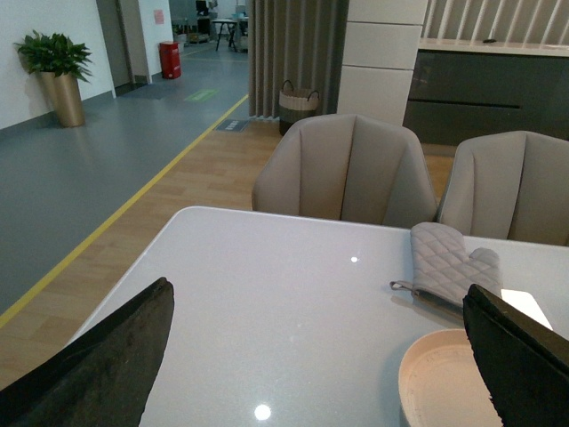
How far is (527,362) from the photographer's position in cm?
7.6

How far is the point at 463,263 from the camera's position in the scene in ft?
2.086

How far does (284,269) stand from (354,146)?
0.395 meters

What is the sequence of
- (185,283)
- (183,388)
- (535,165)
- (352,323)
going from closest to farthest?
(183,388) → (352,323) → (185,283) → (535,165)

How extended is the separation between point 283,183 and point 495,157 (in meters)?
0.520

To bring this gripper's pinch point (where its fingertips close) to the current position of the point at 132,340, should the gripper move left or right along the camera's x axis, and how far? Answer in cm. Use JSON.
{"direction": "left", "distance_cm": 4.2}

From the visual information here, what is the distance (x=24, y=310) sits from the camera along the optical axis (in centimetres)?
149.6

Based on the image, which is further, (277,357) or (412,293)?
(412,293)

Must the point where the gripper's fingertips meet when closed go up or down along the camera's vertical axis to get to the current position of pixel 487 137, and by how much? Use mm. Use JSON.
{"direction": "up", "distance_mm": 220}

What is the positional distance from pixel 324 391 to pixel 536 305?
0.401 meters

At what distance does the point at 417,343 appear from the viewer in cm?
46.4

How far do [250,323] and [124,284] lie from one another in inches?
9.38

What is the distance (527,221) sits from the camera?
0.883 m

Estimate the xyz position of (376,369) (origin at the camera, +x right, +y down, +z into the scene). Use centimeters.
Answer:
(12.3, 20.1, 47.0)

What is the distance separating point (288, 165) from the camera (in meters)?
0.876

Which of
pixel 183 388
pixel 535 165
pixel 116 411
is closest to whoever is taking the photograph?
pixel 116 411

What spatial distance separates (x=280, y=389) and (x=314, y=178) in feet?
1.857

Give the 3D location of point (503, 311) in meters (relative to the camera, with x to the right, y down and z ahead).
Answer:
(0.053, 0.023, 0.085)

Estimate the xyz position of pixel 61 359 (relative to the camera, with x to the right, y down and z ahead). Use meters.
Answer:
(-0.042, 0.027, 0.067)

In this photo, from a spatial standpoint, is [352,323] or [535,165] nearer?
[352,323]

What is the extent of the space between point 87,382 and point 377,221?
2.966 feet

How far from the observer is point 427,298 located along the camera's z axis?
57.6cm

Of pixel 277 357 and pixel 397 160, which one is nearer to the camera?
pixel 277 357

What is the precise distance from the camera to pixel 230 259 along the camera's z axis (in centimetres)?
68.0

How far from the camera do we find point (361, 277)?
635mm

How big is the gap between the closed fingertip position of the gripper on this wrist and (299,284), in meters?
0.526

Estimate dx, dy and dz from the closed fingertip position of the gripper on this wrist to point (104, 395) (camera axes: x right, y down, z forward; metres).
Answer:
(-0.044, 0.013, -0.033)
